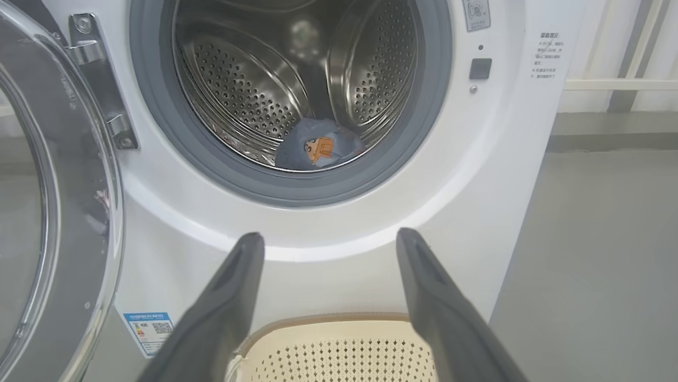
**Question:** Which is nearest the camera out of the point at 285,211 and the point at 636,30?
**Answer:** point at 285,211

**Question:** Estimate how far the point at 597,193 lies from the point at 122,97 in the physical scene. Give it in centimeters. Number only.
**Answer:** 111.4

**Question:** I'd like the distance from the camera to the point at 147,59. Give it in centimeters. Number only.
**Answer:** 32.7

